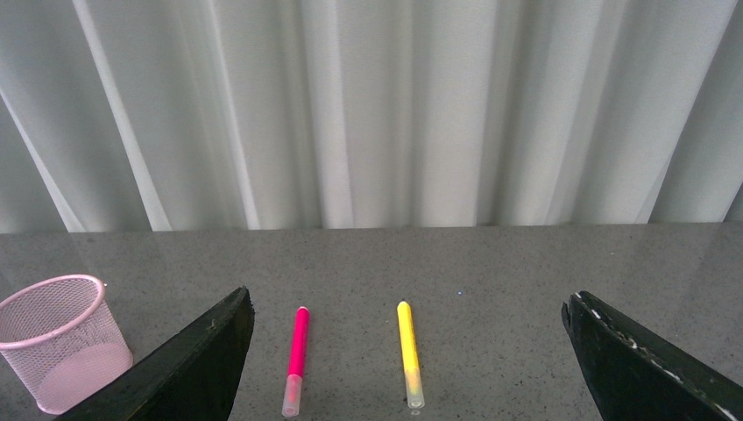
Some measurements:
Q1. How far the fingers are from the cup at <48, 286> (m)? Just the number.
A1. 0.438

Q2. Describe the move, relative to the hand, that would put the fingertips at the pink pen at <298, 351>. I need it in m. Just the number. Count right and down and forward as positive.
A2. -0.072, +0.278, +0.294

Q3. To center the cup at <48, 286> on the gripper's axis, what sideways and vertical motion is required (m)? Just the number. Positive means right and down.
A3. -0.256, +0.207

